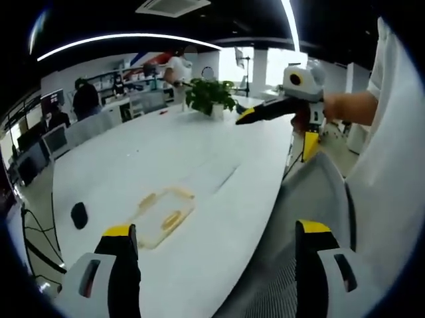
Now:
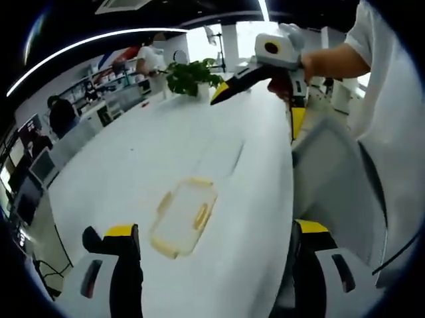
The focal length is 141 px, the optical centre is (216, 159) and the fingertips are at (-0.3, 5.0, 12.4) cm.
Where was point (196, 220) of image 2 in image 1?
[165, 222]
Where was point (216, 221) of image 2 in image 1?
[185, 229]
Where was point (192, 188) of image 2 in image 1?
[176, 197]
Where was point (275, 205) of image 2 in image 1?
[246, 230]
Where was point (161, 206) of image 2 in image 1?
[142, 203]
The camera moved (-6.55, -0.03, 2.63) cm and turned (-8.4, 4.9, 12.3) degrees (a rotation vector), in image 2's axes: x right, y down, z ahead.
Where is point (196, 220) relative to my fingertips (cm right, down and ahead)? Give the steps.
Same point in image 1: (165, 222)
Lens distortion: too large to triangulate
Estimated depth ≈ 25.6 cm
Right of the camera ≈ -3.9 cm
Down from the camera ≈ 12.0 cm
From the fingertips = (right, down, depth) - fingertips = (-3.9, 12.0, 25.6) - (-0.3, 5.0, 12.4) = (-3.6, 7.0, 13.2) cm
Between the fingers? no
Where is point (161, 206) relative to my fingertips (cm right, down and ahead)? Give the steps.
Same point in image 1: (142, 203)
Lens distortion: too large to triangulate
Estimated depth ≈ 30.7 cm
Right of the camera ≈ -13.2 cm
Down from the camera ≈ 11.2 cm
From the fingertips = (right, down, depth) - fingertips = (-13.2, 11.2, 30.7) - (-0.3, 5.0, 12.4) = (-12.9, 6.2, 18.3) cm
Between the fingers? no
